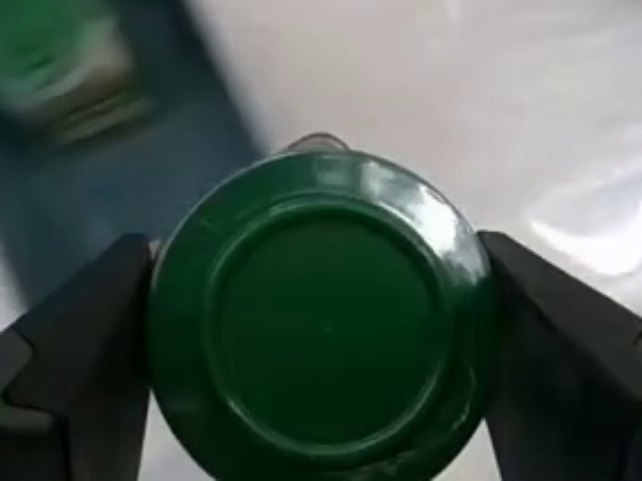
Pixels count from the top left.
Would you mind estimating how wide the green-lidded jar is?
A) 44 mm
B) 23 mm
A
Camera distance of the green-lidded jar?
A) 256 mm
B) 148 mm
C) 86 mm
D) 50 mm
C
